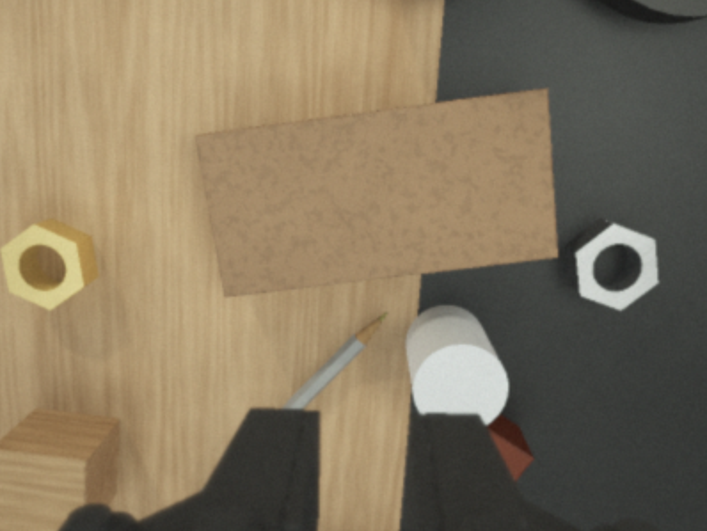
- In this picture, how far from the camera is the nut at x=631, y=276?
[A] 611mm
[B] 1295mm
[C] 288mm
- C
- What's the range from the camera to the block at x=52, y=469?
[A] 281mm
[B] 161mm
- A
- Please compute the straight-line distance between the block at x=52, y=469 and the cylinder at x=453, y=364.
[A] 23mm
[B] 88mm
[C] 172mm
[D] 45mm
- C
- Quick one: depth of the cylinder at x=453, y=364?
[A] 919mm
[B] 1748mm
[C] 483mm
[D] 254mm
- D
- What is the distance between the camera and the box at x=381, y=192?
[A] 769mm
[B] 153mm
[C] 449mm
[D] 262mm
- D
